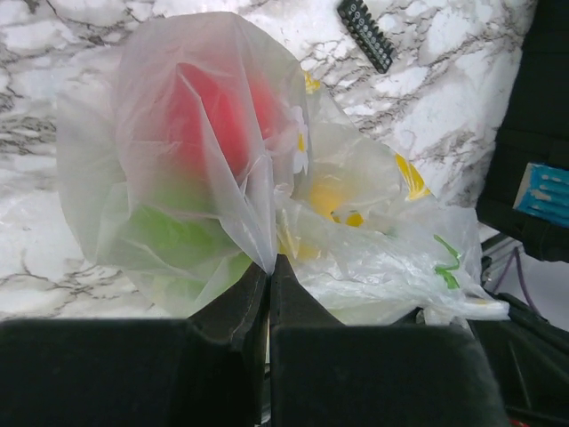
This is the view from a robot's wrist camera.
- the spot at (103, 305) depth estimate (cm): 27.3
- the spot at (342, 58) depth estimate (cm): 30.5
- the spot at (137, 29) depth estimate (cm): 21.5
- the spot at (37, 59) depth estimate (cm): 19.5
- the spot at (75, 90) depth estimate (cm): 21.0
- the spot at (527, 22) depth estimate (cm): 42.9
